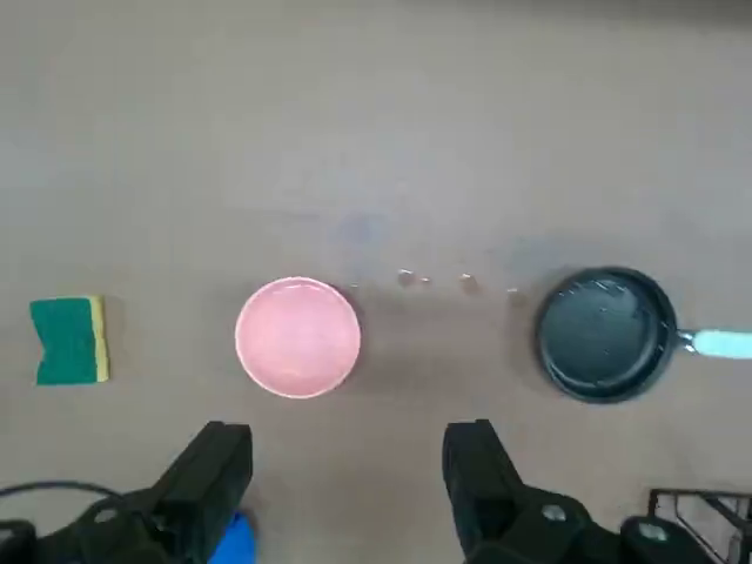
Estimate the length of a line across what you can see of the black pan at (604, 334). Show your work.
True size ≈ 14.8 cm
Edges: (617, 266), (656, 381)
Apparent size = √((656 - 617)² + (381 - 266)²) = 121 px
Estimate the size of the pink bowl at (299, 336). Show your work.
True size ≈ 14.0 cm
Edges: (235, 337), (361, 337)
Apparent size = 361 - 235 = 126 px
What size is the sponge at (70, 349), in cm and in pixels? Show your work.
True size ≈ 10.7 cm
Edges: (65, 296), (74, 384)
Apparent size = √((74 - 65)² + (384 - 296)²) = 88 px
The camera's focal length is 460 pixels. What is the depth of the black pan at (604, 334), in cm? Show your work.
Distance = focal length · true size / apparent size = 460 · 14.8 / 121 = 56.3 cm
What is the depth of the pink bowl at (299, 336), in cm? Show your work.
Distance = focal length · true size / apparent size = 460 · 14.0 / 126 = 51.1 cm
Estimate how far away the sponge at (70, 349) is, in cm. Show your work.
Distance = focal length · true size / apparent size = 460 · 10.7 / 88 = 55.9 cm
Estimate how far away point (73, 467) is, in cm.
56.6
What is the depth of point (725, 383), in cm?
56.3
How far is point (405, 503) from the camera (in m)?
0.58
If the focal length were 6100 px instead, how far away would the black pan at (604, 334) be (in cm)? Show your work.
Distance = focal length · true size / apparent size = 6100 · 14.8 / 121 = 746.1 cm
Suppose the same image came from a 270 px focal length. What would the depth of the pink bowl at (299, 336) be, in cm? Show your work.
Distance = focal length · true size / apparent size = 270 · 14.0 / 126 = 30.0 cm
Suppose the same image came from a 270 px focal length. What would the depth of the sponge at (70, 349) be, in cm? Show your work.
Distance = focal length · true size / apparent size = 270 · 10.7 / 88 = 32.8 cm
